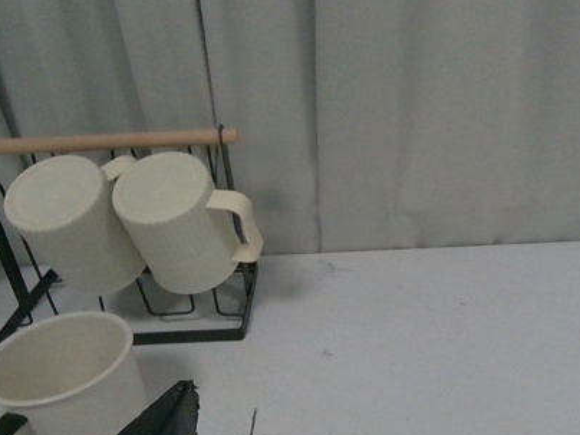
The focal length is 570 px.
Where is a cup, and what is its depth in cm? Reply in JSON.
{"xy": [177, 218], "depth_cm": 42.3}
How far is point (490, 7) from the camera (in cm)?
49.3
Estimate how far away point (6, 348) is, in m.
0.384
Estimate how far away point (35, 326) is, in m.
0.402
